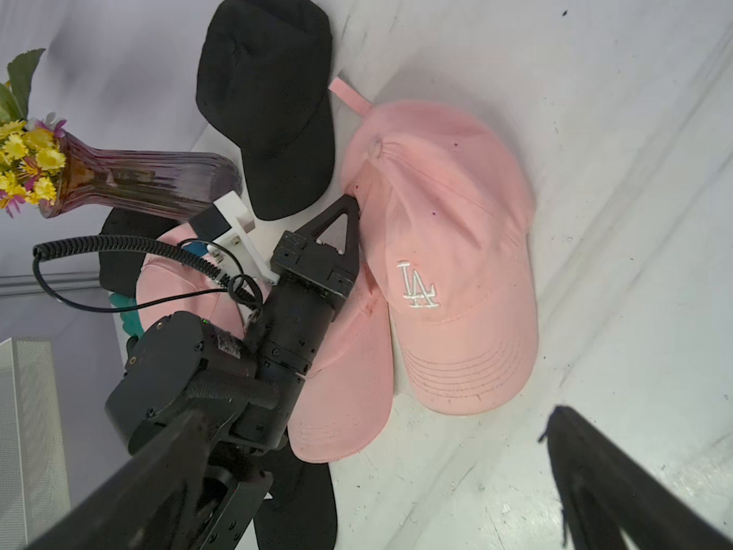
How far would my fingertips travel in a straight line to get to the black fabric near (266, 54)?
39.8 cm

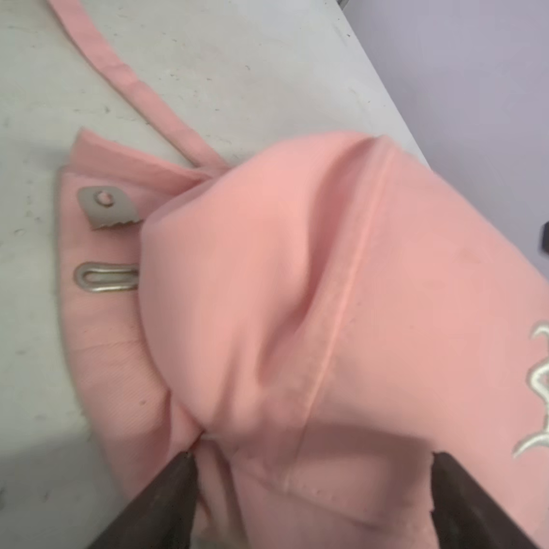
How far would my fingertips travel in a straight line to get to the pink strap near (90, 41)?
21.0 cm

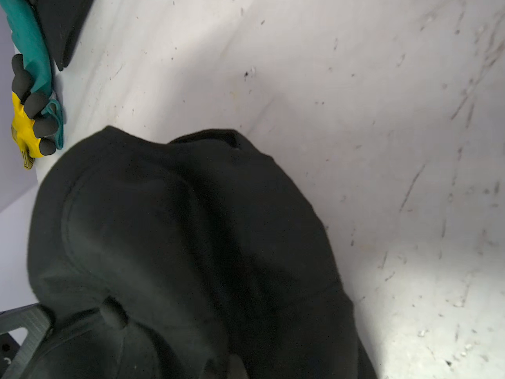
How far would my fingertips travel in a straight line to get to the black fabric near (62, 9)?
38.9 cm

